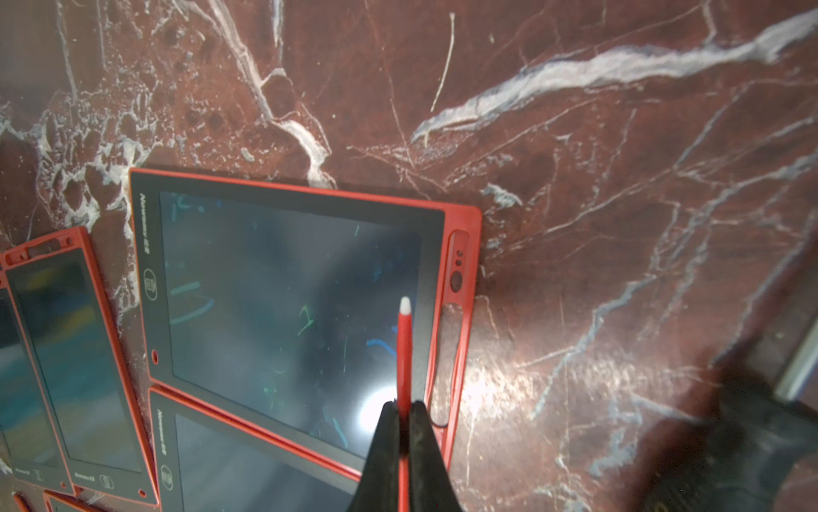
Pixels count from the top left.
Along where the gripper points, the separation between its tips and the writing tablet @ (223, 466) is 54 mm.
For alignment with the writing tablet @ (223, 466), the direction of travel is left.
Seen from the wrist camera, the screwdriver is offset from the fingertips by 106 mm right.
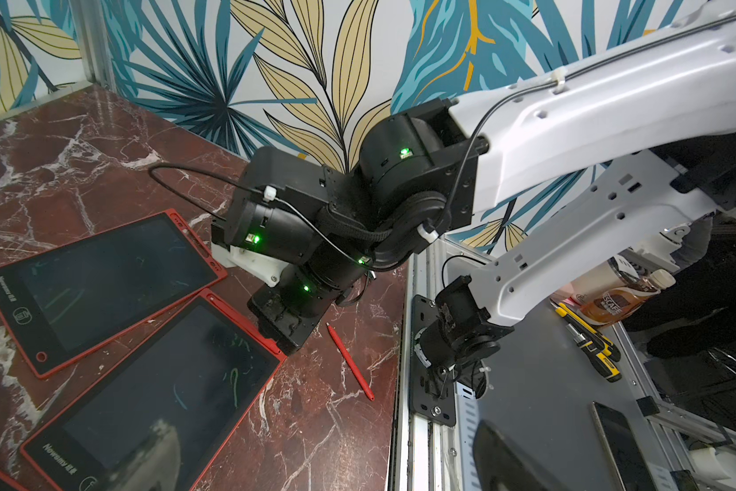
Along where the gripper points, the separation between its tips and the red stylus is 248 mm.
For alignment with the red stylus, the direction of travel is right.
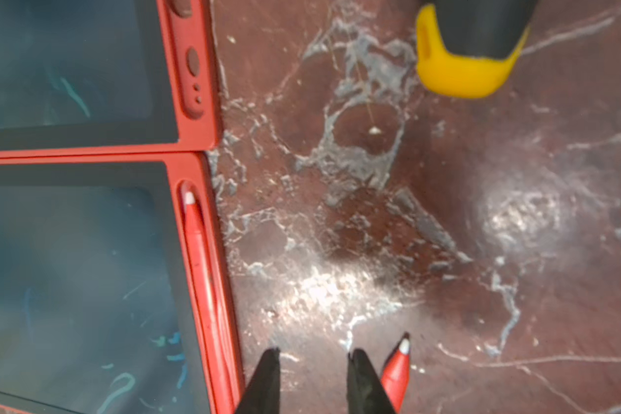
Along where the gripper points, the separation between its tips and the writing tablet @ (38, 252) is 64 mm.
For alignment with the red stylus @ (396, 369), the direction of travel is right.
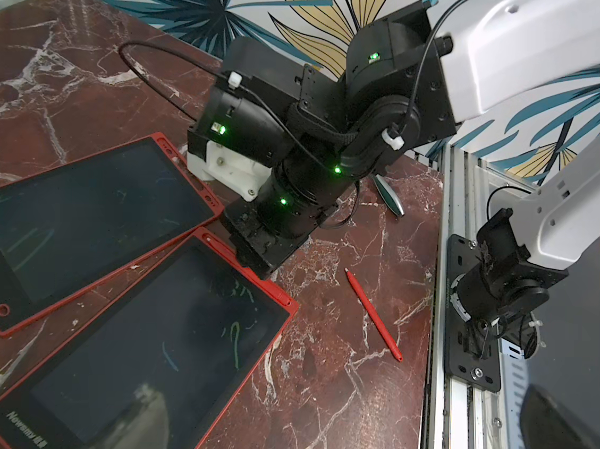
Along where the gripper points, the separation between its tips and the tablet @ (37, 238) is 233 mm.
For alignment with the tablet @ (37, 238), the direction of travel is left.
